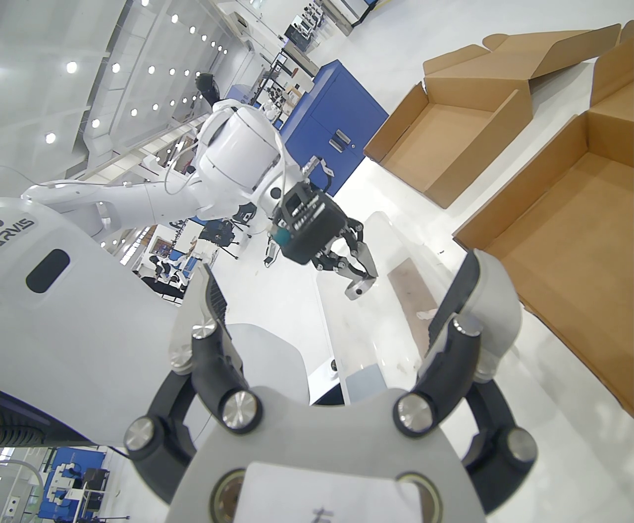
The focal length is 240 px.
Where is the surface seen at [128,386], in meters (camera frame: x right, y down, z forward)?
(-0.266, 0.182, 0.292)

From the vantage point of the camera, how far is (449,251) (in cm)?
40.6

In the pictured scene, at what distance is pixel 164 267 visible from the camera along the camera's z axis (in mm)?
4187

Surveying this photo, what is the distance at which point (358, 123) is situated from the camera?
4.623 ft

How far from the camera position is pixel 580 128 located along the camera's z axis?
27.8 cm

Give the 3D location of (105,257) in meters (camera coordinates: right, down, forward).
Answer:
(-0.333, 0.011, 0.332)

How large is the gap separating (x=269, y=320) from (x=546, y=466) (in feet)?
7.349

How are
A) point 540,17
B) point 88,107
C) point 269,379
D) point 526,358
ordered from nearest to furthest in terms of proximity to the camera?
point 526,358 < point 269,379 < point 540,17 < point 88,107

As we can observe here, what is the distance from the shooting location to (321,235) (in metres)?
0.219

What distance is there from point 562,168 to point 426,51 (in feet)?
9.478

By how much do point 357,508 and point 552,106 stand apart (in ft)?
1.840

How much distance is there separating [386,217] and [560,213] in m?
0.244

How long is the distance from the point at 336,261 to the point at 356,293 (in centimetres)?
5.2

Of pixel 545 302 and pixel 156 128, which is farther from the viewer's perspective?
pixel 156 128

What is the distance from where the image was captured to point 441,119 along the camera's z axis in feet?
1.850

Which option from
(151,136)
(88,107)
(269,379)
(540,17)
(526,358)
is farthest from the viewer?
(151,136)

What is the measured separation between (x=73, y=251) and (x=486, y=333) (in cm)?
43.9

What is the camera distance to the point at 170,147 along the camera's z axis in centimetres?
596.5

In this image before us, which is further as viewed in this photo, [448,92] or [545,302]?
[448,92]

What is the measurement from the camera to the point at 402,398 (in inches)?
2.28

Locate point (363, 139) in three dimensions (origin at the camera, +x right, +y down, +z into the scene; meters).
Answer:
(0.233, -0.684, 1.466)

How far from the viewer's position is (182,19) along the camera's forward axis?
4738mm

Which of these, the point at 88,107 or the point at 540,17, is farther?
the point at 88,107
